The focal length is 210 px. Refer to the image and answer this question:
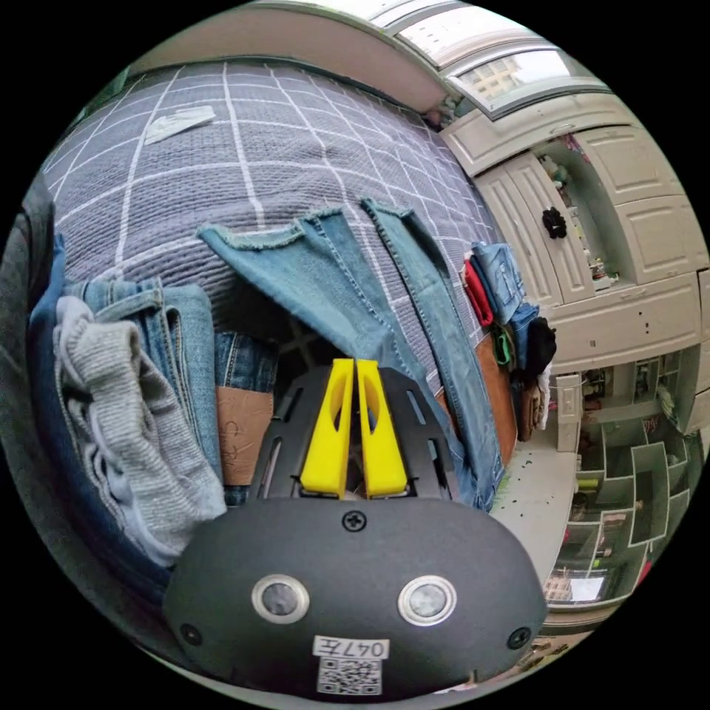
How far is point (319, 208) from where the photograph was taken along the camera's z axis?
1.046 feet

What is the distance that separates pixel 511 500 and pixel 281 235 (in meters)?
2.34

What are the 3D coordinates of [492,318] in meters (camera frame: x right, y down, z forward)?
(0.531, -0.165, 0.707)

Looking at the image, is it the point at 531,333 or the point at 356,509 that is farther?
the point at 531,333

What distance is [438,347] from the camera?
47.8 centimetres

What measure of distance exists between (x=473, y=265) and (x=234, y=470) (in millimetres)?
865

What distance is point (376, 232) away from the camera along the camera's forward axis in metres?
0.41

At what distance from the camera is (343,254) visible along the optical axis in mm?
330

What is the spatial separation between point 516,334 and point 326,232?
0.83 m

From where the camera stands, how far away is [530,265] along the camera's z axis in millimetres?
1081

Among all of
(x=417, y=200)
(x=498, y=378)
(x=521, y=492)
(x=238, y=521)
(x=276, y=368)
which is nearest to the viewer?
(x=238, y=521)

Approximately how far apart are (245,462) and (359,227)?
1.434 ft

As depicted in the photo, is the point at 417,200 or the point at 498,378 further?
the point at 498,378

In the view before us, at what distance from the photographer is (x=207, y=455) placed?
0.13 metres

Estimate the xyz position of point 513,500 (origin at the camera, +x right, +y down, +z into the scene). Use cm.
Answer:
(140.5, 126.0, 129.4)

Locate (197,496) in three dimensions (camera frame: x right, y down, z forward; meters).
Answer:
(-0.106, 0.090, 0.094)

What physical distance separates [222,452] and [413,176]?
3.233 ft

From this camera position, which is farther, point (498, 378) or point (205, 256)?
point (498, 378)

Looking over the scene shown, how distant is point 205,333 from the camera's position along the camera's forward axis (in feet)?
0.53

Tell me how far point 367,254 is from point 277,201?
19.3cm

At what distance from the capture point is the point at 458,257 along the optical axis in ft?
2.24

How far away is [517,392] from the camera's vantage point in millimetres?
850

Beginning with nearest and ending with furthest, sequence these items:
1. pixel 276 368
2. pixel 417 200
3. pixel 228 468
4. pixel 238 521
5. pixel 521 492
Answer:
pixel 238 521
pixel 228 468
pixel 276 368
pixel 417 200
pixel 521 492
